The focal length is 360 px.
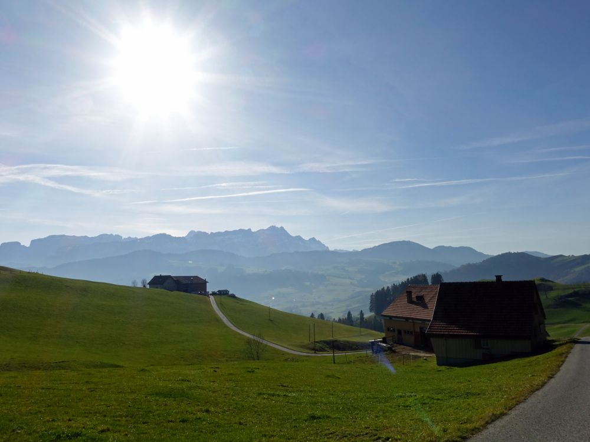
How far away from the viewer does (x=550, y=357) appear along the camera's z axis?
35.9 m

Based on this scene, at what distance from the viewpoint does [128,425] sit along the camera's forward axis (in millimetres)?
17484

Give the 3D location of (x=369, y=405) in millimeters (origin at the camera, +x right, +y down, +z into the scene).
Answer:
(4516, 11191, 21812)

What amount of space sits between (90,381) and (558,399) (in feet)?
106

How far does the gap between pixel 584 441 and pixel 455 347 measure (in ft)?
127

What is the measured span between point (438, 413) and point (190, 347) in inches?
2650

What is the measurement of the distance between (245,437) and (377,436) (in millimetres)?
5755

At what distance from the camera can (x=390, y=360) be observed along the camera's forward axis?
57.3 m

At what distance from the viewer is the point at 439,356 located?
165 ft

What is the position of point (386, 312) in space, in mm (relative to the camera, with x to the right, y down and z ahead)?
(19659, 19786, 77750)

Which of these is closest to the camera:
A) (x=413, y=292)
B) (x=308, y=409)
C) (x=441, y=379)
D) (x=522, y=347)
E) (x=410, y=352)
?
(x=308, y=409)

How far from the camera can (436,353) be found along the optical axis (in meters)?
50.2

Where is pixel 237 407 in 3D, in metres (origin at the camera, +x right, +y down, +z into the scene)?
(-3.43, 11.12, 21.47)

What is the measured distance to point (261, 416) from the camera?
772 inches

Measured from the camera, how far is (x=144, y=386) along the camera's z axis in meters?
26.6

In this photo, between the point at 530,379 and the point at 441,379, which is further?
the point at 441,379

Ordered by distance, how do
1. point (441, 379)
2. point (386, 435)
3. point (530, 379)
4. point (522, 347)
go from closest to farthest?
point (386, 435) < point (530, 379) < point (441, 379) < point (522, 347)

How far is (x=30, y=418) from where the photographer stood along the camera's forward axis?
18.0 metres

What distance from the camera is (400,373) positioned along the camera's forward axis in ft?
132

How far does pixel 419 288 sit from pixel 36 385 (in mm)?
69251

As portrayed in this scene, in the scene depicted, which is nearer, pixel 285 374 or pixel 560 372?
pixel 560 372

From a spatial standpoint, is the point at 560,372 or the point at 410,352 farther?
the point at 410,352

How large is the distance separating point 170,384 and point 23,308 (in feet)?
236
